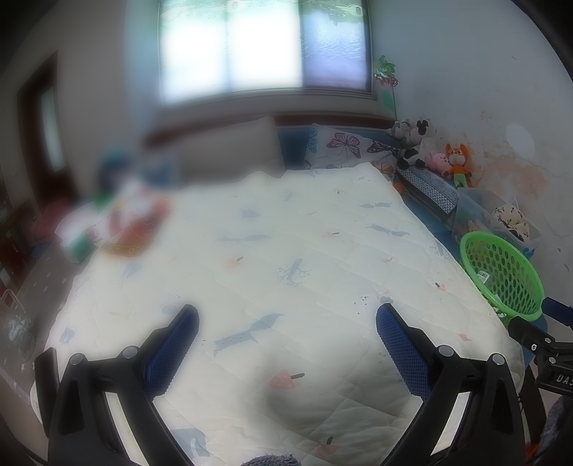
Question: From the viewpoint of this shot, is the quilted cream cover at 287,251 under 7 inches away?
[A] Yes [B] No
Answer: B

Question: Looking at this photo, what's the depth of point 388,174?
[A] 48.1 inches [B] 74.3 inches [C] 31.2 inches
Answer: A

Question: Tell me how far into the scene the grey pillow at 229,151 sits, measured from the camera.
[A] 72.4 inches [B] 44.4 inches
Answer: B

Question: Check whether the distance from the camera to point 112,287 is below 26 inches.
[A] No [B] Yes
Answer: B

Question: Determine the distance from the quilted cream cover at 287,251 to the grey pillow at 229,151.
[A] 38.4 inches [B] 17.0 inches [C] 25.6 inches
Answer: A

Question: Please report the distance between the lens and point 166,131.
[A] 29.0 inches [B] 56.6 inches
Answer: B

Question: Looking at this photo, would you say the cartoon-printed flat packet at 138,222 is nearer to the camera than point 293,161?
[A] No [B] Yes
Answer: B

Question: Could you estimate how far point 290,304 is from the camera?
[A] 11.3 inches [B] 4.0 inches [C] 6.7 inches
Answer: A

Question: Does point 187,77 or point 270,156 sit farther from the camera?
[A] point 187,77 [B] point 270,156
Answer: A

